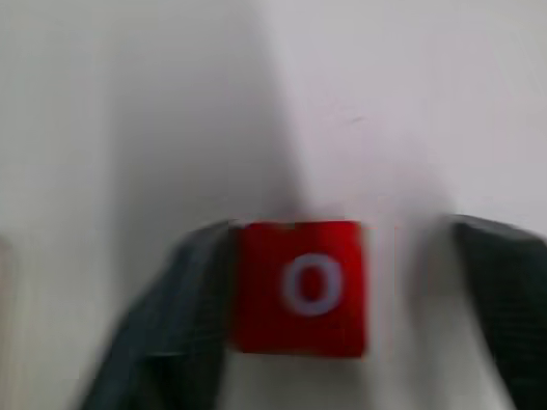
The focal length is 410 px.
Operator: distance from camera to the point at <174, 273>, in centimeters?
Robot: ~7.5cm
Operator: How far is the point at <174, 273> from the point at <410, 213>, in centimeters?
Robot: ~5.9cm
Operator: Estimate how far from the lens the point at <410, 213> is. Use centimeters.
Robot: ~10.1cm
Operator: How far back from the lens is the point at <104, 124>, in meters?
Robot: ~0.123m
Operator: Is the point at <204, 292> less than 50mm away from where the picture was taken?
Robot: no
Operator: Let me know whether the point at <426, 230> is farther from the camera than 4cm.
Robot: yes
